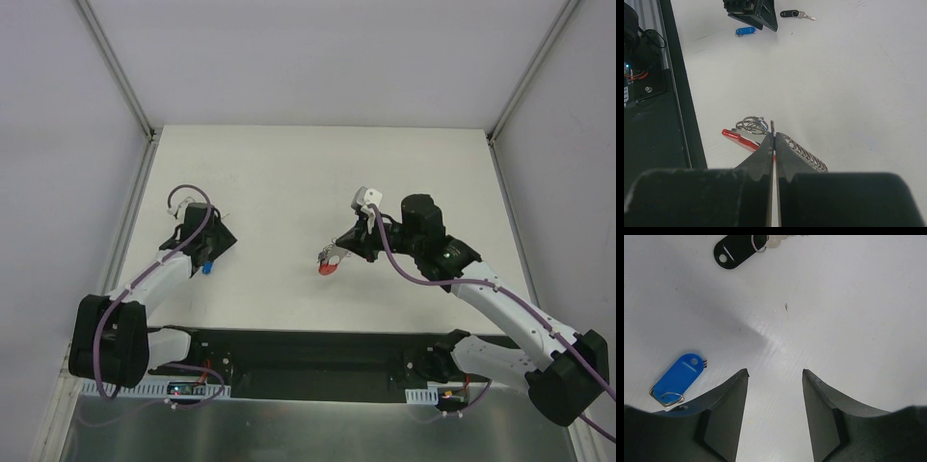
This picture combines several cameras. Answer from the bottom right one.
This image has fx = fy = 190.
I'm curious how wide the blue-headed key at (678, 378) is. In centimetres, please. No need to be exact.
2 centimetres

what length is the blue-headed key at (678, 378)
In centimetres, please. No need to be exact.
5 centimetres

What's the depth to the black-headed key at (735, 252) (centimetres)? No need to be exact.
15 centimetres

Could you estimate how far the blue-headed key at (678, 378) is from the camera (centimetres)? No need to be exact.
16 centimetres

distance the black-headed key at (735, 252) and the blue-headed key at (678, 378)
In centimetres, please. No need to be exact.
11 centimetres

